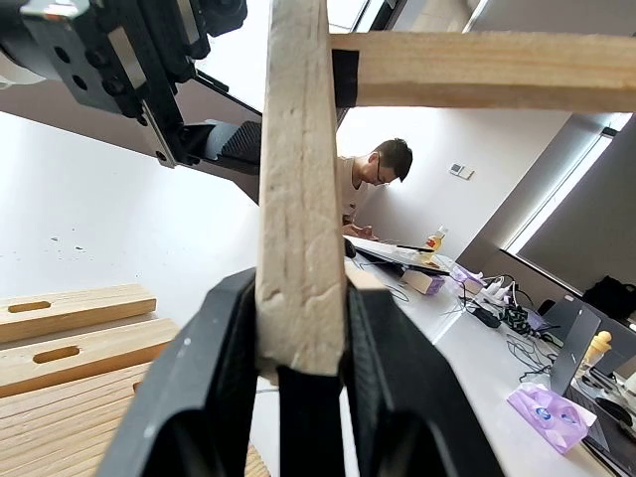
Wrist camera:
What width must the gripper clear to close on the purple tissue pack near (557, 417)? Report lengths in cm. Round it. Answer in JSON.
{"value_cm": 8}
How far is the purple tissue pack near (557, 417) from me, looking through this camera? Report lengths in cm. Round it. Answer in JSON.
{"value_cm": 55}
